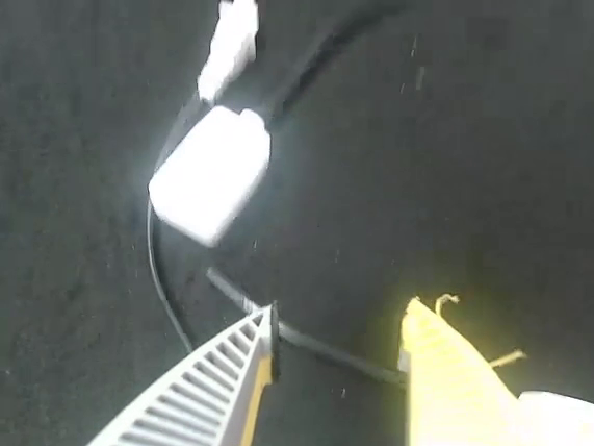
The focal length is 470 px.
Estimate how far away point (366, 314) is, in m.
0.198
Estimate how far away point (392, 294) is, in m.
0.202
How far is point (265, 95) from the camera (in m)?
0.222
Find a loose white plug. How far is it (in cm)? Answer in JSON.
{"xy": [230, 47], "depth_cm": 21.1}
